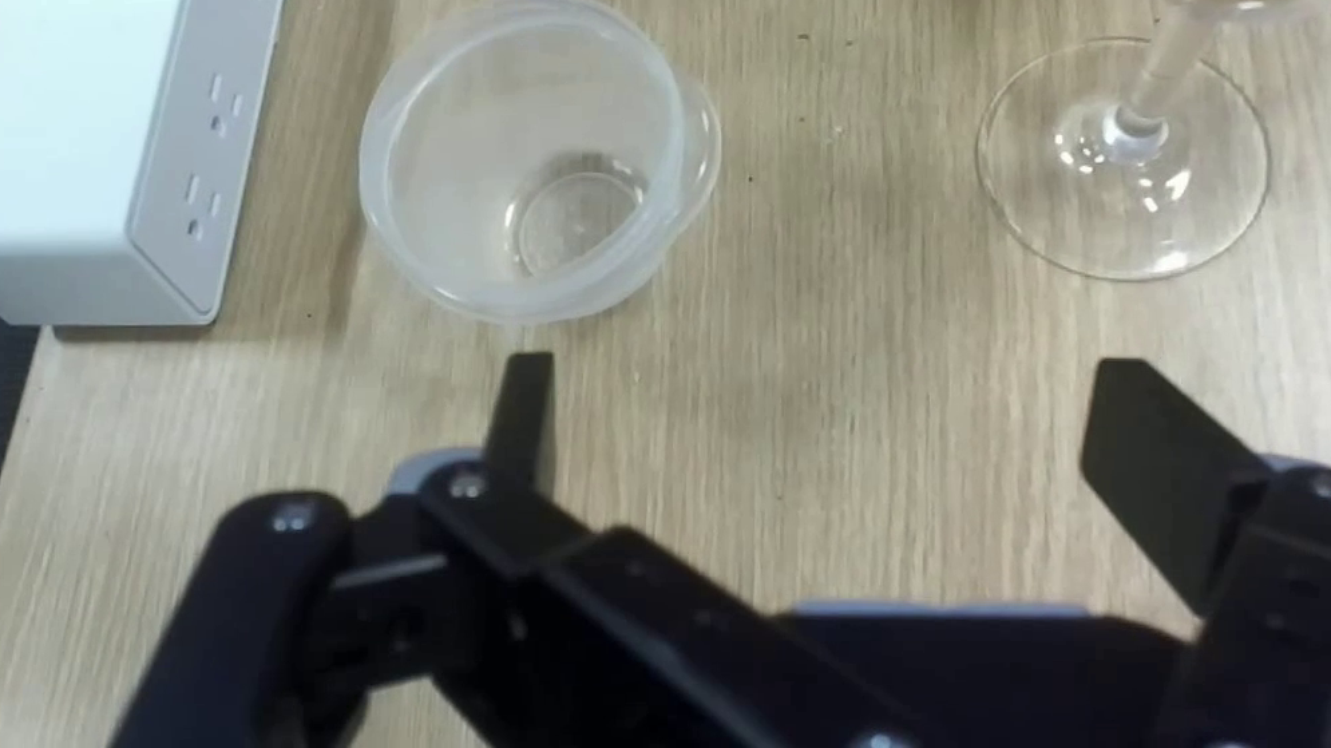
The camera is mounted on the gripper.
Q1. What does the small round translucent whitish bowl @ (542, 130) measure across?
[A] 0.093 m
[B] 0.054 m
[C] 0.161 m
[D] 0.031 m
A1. A

